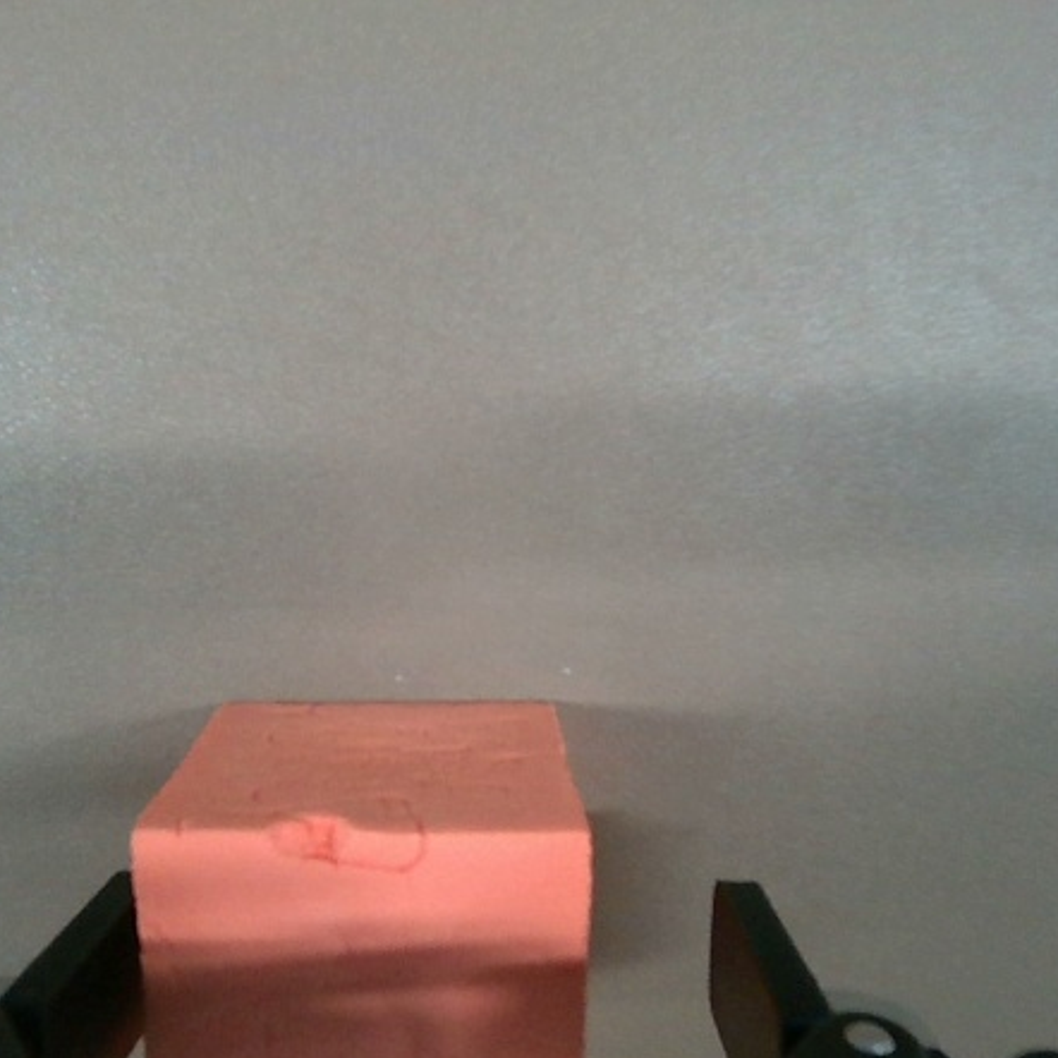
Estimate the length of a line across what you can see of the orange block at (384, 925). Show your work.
True size: about 5.7 cm
Edges: (140, 925), (587, 925)
Size in the image = 587 - 140 = 447 px
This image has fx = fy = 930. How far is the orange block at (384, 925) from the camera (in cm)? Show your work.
Depth = focal length * true size / size in the image = 930 * 5.7 / 447 = 11.9 cm
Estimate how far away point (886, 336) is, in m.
0.164
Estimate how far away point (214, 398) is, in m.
0.161
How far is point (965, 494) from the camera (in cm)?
16.9
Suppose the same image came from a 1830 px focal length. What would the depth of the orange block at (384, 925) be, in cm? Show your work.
Depth = focal length * true size / size in the image = 1830 * 5.7 / 447 = 23.3 cm
